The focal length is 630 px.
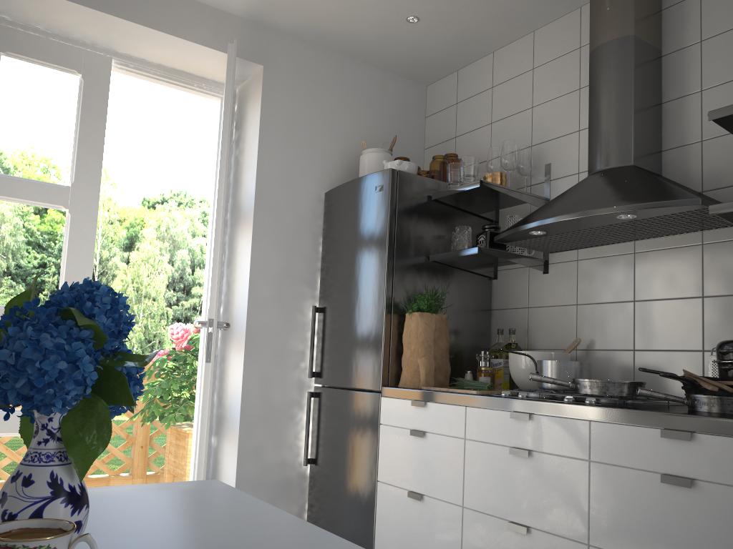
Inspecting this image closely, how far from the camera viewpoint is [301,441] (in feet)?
10.3

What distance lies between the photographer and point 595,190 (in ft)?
7.43

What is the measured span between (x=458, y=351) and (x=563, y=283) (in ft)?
1.87

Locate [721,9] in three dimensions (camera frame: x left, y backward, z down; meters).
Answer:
(-1.30, -2.32, -1.06)

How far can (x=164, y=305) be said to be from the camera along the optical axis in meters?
11.7

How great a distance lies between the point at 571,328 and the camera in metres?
2.72

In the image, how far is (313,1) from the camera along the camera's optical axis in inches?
114

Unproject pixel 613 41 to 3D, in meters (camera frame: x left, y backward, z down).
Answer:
(-0.94, -2.43, -0.99)

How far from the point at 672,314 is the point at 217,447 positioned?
2133 mm

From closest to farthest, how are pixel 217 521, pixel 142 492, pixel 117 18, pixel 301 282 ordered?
pixel 217 521 < pixel 142 492 < pixel 117 18 < pixel 301 282

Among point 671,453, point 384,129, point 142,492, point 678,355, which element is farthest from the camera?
point 384,129

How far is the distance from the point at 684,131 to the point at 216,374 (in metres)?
2.37

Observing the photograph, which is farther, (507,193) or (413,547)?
(507,193)

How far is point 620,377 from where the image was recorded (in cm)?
251

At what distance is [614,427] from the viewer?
5.85ft

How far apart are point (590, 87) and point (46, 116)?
1095 cm

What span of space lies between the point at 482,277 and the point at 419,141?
1.03 metres

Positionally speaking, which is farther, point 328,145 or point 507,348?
point 328,145

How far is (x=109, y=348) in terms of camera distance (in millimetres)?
829

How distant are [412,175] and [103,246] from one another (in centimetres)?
982

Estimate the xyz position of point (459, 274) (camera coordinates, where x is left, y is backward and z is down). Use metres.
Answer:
(-0.44, -3.00, -0.12)

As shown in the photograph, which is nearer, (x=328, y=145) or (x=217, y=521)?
(x=217, y=521)

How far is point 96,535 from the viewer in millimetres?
908
